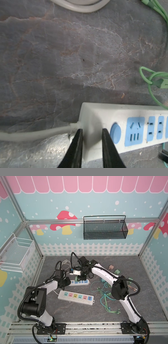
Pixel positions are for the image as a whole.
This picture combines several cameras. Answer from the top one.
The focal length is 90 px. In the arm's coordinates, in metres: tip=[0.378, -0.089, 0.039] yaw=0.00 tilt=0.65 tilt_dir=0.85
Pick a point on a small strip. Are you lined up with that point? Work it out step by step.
Small strip: pixel (137, 110)
Spot straight below the gripper: (91, 135)
Error right in the picture ≈ 0.068 m
Error up in the picture ≈ 0.014 m
Picture right, in the arm's axes = (cos(yaw), sin(yaw)) = (cos(0.00), sin(0.00)) = (1.000, 0.000)
Picture up, in the arm's axes = (-sin(yaw), cos(yaw)) = (0.000, 1.000)
Move = error right * picture right + error up * picture up = 0.068 * (1.000, 0.000) + 0.014 * (0.000, 1.000) = (0.068, 0.014) m
Target = tip + move = (0.378, -0.089) + (0.068, 0.014) = (0.446, -0.075) m
Length of the move = sqrt(0.068^2 + 0.014^2) = 0.069 m
Lined up (within 0.02 m)? 0.069 >= 0.02, so no
